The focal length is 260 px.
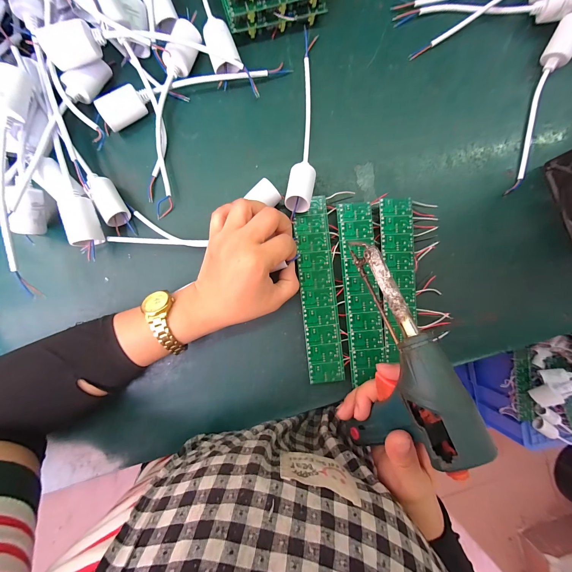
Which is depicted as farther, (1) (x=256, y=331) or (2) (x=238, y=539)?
(1) (x=256, y=331)

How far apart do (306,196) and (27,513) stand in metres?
0.336

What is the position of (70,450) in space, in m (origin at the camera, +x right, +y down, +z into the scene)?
(-0.234, 0.179, 0.285)

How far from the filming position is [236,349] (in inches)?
11.52

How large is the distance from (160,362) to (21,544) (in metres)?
0.149

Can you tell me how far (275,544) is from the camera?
156mm

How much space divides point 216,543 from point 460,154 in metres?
0.423

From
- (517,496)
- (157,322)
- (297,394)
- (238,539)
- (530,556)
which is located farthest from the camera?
(517,496)

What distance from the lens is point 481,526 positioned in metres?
1.363

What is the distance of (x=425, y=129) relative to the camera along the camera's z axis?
0.311m

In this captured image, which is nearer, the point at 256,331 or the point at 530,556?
the point at 256,331

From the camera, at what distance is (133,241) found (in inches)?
11.42

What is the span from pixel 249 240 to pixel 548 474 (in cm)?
181.1

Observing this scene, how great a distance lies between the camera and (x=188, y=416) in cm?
28.8

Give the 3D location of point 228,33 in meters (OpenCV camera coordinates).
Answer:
(-0.062, -0.270, 0.281)

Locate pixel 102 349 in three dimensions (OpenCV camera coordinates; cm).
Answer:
(-16.1, 5.6, 23.1)

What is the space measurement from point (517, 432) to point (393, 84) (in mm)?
833

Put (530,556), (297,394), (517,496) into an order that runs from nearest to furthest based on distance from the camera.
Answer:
(297,394)
(530,556)
(517,496)

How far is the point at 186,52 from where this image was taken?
10.76 inches

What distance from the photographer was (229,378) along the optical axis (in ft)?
0.955

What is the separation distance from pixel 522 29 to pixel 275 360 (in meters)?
0.502

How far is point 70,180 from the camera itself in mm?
258

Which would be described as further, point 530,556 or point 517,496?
point 517,496
